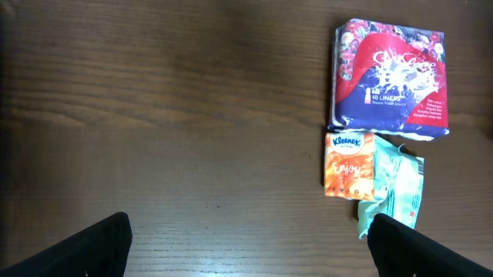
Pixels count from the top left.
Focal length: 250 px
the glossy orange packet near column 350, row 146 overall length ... 7 cm
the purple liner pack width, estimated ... 13 cm
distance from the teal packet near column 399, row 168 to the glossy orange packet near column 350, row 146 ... 6 cm
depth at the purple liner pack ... 26 cm
